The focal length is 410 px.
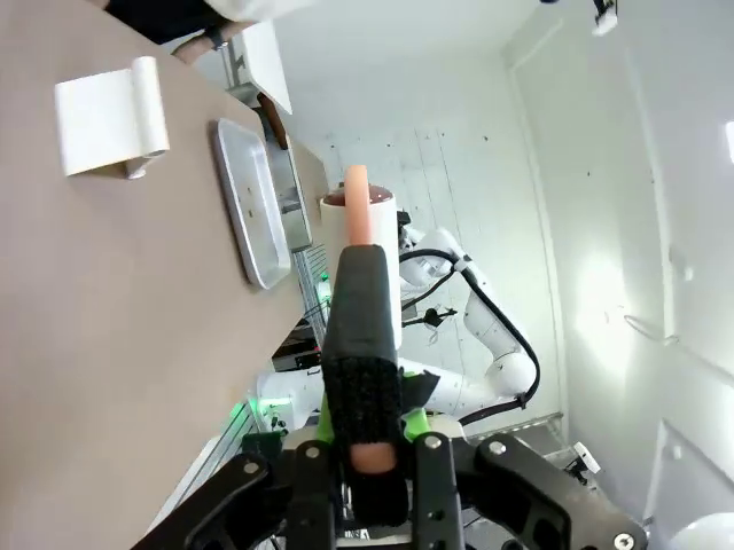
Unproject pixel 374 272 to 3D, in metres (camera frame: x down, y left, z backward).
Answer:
(-0.008, 0.000, -0.135)

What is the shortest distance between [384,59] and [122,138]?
423.4 cm

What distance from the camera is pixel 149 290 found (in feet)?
1.466

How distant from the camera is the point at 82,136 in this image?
1.035 feet

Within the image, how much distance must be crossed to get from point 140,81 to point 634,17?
8.452ft

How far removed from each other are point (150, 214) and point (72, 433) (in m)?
0.302

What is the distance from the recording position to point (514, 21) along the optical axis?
3.111 meters

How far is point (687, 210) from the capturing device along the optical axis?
176.9 centimetres

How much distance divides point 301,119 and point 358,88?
0.701 metres

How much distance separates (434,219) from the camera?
4198 mm

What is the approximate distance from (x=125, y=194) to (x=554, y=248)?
4.102m

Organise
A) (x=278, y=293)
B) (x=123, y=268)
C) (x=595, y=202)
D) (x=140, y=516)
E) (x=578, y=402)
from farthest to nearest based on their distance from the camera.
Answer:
1. (x=578, y=402)
2. (x=595, y=202)
3. (x=278, y=293)
4. (x=123, y=268)
5. (x=140, y=516)

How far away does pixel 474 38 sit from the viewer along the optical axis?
350.7 centimetres

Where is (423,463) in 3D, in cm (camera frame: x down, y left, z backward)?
(4.2, -1.2, -9.9)

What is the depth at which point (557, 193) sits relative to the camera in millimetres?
3550

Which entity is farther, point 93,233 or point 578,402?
point 578,402

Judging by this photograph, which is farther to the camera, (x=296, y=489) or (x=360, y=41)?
(x=360, y=41)

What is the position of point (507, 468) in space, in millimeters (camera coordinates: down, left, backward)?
(43, -33, -95)

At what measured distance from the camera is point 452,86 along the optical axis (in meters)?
3.967

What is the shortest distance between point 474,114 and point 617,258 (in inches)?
88.15

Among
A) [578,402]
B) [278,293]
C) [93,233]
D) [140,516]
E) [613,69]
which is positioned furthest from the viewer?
[578,402]

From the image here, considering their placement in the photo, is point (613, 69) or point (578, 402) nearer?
point (613, 69)

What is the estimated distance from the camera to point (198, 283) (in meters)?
0.580
